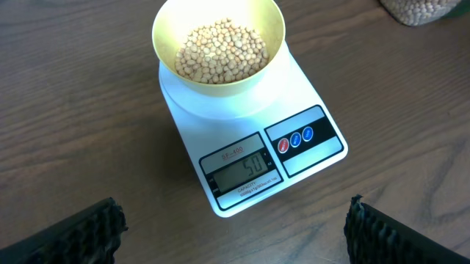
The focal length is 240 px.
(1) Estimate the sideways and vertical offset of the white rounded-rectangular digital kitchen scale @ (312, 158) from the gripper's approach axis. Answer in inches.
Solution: Aligning the claw with the white rounded-rectangular digital kitchen scale @ (312, 158) in gripper coordinates takes 3.0in to the right and 2.3in down.
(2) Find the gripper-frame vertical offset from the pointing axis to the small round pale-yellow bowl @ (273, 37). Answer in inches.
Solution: The TCP, moving up or down in the gripper frame to center on the small round pale-yellow bowl @ (273, 37), needs to go 2.1in up.
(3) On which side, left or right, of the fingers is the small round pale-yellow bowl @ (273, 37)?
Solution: right
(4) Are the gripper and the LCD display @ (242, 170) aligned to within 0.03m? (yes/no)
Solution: no
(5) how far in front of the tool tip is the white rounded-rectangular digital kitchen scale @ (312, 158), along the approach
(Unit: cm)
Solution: About 13.4cm.
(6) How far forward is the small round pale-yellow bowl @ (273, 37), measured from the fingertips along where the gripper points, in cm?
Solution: The small round pale-yellow bowl @ (273, 37) is 18.0cm ahead.
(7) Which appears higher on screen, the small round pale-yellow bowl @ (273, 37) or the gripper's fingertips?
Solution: In the photo, the small round pale-yellow bowl @ (273, 37) appears higher than the gripper's fingertips.
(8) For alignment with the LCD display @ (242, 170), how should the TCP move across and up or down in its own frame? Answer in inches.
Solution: The sideways and vertical offset from the gripper's axis to the LCD display @ (242, 170) is 0.2in to the right and 2.5in down.
